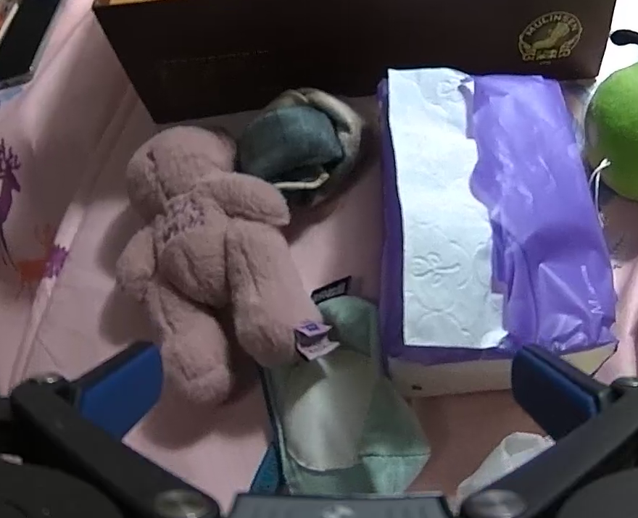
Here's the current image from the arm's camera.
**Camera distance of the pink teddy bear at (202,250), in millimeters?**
264

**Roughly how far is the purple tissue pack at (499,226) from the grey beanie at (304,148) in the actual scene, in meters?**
0.115

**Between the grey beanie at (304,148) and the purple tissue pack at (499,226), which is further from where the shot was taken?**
grey beanie

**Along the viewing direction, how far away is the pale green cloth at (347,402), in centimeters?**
23.8

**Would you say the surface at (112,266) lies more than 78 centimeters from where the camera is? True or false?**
False

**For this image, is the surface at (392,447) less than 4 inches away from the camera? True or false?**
False

